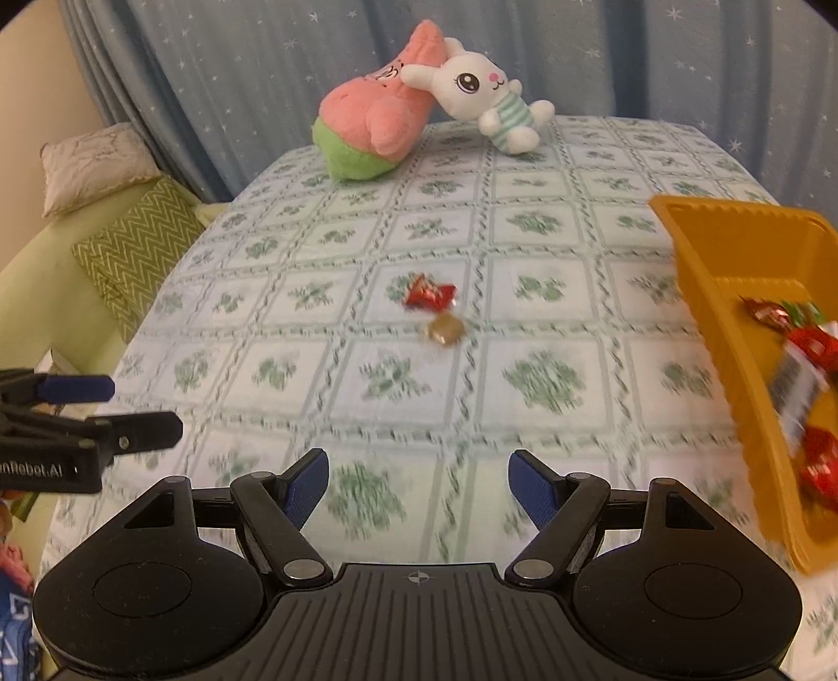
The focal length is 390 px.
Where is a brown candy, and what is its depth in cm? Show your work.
Position in the image: (446, 329)
Endpoints: (433, 320), (459, 339)
Span in pixels = √((459 − 433)² + (339 − 320)²) = 32 px
Real span ≈ 2.3 cm
Distance from the camera = focal length × real span / span in pixels = 390 × 2.3 / 32 = 28.0 cm
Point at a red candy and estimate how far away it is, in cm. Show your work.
Position in the image: (426, 294)
Endpoints: (409, 288), (451, 303)
Span in pixels = √((451 − 409)² + (303 − 288)²) = 45 px
Real span ≈ 3.6 cm
Distance from the camera = focal length × real span / span in pixels = 390 × 3.6 / 45 = 31.2 cm
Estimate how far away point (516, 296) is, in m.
0.293
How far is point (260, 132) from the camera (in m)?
0.929
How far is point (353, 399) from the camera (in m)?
0.266
